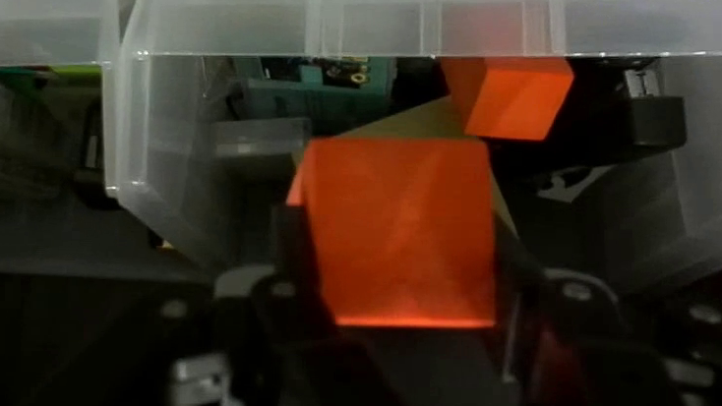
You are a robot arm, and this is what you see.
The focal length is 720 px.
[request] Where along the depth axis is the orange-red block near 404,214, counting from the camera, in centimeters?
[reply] 15 cm.
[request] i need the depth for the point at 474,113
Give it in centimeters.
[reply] 32 cm.
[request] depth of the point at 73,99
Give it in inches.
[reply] 18 in.
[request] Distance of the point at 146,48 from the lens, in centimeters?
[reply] 31 cm.
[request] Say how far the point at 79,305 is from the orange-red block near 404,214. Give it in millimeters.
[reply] 543 mm.
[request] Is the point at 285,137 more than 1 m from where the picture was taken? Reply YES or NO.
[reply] NO.
